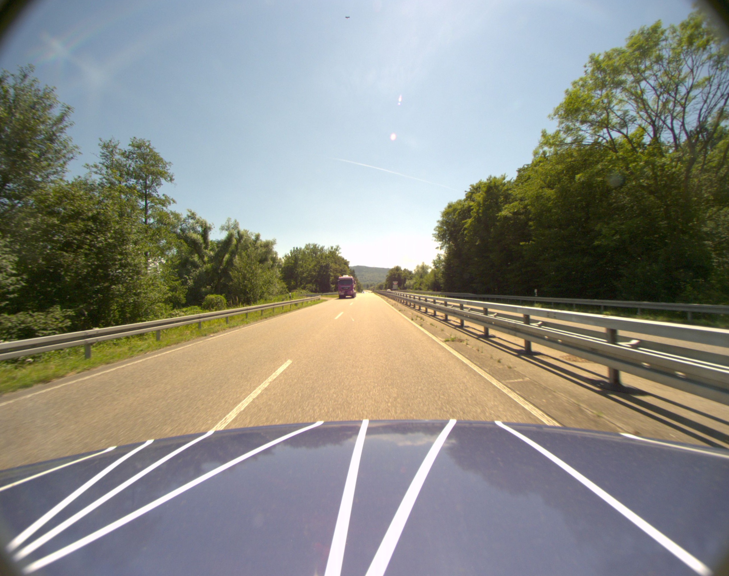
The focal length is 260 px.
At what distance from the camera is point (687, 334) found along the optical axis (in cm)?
859

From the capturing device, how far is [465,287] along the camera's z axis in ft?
135

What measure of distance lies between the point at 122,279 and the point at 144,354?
423 cm

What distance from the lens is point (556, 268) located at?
2244 centimetres

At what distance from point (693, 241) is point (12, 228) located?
29.8 metres

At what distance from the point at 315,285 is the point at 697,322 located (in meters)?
71.3

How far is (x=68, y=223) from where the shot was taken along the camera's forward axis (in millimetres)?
9304

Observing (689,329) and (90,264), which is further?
(689,329)

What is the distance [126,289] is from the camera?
9655 mm

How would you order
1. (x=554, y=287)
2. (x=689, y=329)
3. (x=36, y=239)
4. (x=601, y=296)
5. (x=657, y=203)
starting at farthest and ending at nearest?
(x=554, y=287), (x=601, y=296), (x=657, y=203), (x=689, y=329), (x=36, y=239)

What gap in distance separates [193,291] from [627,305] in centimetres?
5343

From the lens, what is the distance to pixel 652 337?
798 centimetres

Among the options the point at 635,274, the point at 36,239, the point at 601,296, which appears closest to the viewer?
the point at 36,239

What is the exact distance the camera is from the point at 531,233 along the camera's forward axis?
24.6m

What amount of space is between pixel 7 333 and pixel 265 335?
6.15m

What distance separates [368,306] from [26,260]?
18.5 meters

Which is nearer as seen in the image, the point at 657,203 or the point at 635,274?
the point at 657,203

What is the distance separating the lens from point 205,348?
26.0 ft

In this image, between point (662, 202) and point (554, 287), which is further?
point (554, 287)

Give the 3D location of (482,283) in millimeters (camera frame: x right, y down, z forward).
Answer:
(16288, -536, 35498)

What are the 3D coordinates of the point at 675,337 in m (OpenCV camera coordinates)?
(9.59, 1.55, 7.88)

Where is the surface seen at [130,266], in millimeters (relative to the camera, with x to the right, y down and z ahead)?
(-9253, -849, 10235)

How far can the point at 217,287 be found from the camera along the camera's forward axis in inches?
1972
